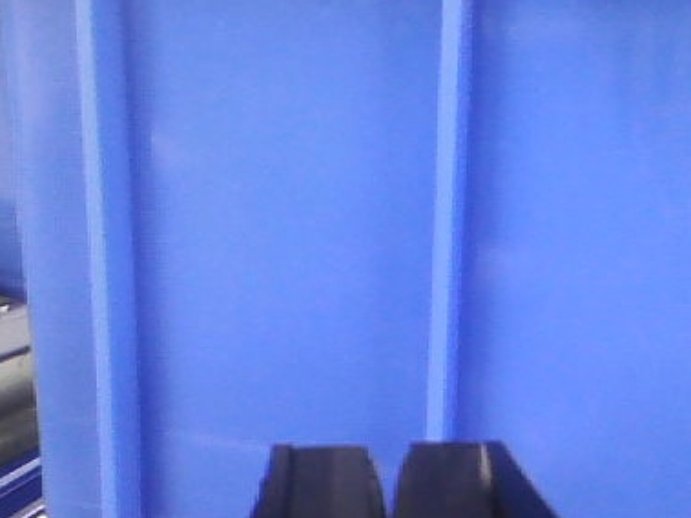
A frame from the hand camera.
Compute the depth of pixel (x=276, y=185) in camera coordinates. No need to be exact.
Answer:
18 cm
From the camera's viewpoint, is pixel (x=374, y=504) closer in than pixel (x=323, y=216)? Answer yes or no.
Answer:
yes
Depth reading at pixel (x=148, y=338)? No need to be exact.
Answer:
20 cm
At what distance from the camera does pixel (x=659, y=123) appear? No need to be exact.
Answer:
16 cm
Compute the depth of pixel (x=491, y=79) in camera coordinates. No need to be exact.
Answer:
17 cm
Depth estimate for pixel (x=168, y=148), please. No need to be exact.
Answer:
19 cm
